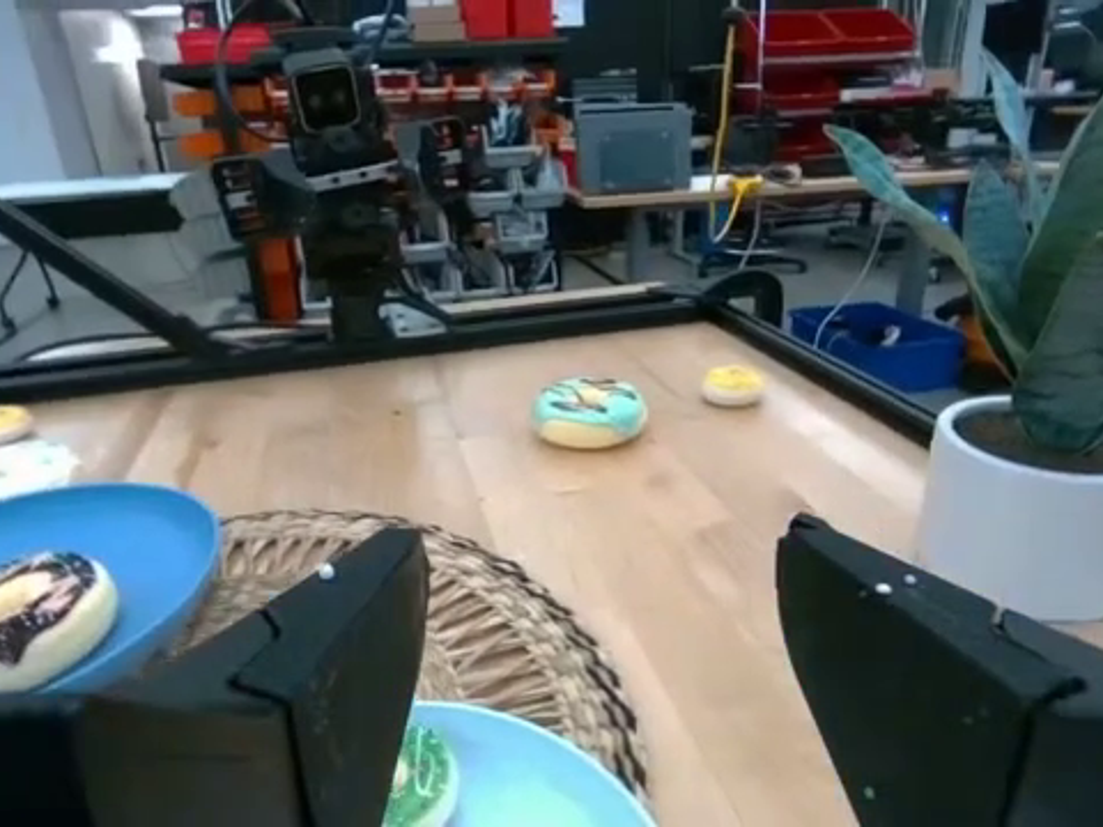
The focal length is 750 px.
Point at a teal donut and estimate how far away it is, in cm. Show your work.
Pixel: (589, 410)
Edge pixels: (534, 412), (646, 412)
Span in pixels = 646 - 534 = 112 px
True span: about 7.9 cm
Depth = focal length * true span / span in pixels = 750 * 7.9 / 112 = 52.9 cm
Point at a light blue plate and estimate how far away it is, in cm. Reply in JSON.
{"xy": [534, 782], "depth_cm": 25.3}
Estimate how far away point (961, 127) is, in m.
2.82
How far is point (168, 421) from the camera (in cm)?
61.1
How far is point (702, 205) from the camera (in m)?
2.28
